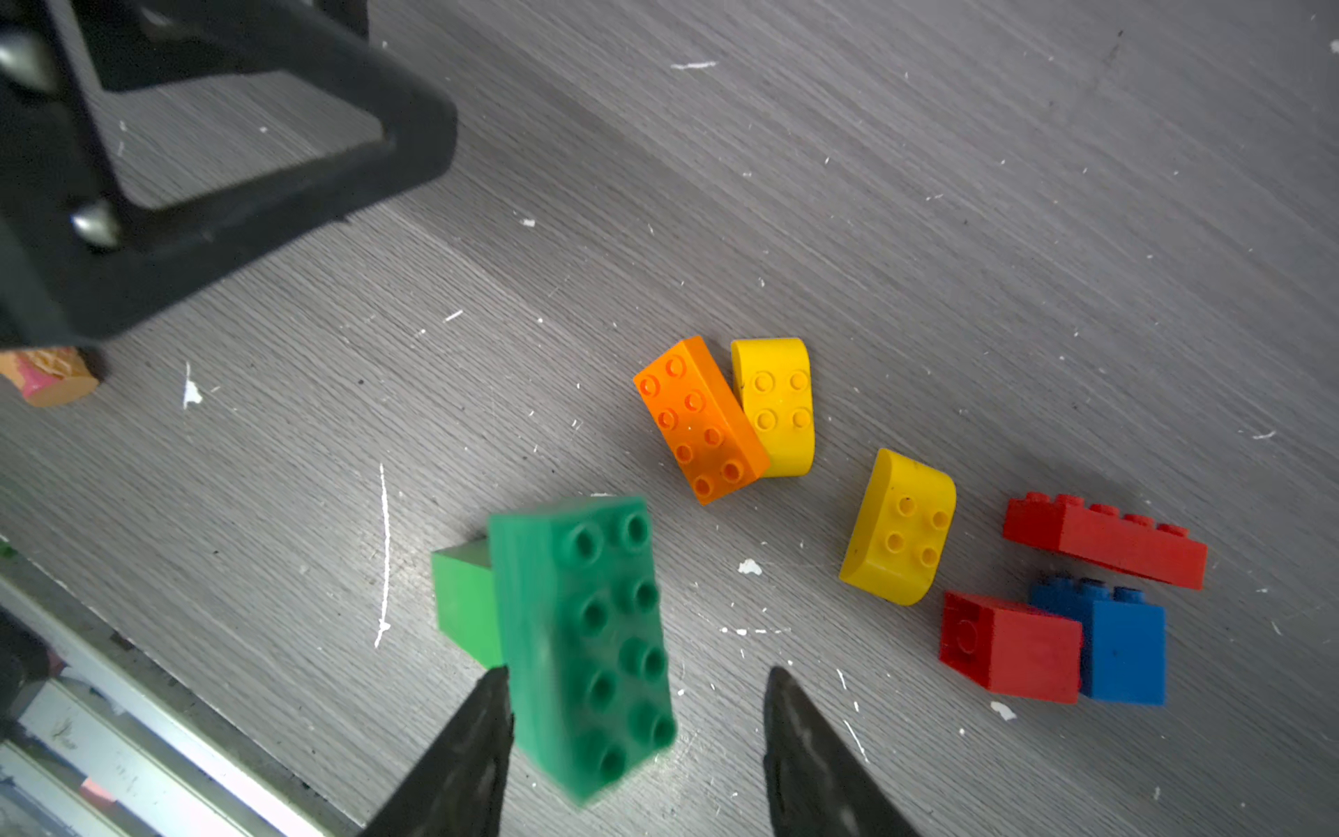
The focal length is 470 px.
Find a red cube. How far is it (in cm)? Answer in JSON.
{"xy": [1006, 643], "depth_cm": 19.4}
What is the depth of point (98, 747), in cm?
21.1
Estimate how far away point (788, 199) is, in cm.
24.0
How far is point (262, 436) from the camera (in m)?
0.23
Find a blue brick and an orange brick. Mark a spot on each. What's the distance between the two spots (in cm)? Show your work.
Blue brick: pixel (1123, 664), depth ≈ 19.4 cm
Orange brick: pixel (722, 460), depth ≈ 20.1 cm
Difference in the image plane ≈ 18.3 cm
Depth difference = 20.1 - 19.4 = 0.7 cm
Straight-line distance = √(difference in the image plane² + depth difference²) = √(18.3² + 0.7²) = 18.3 cm
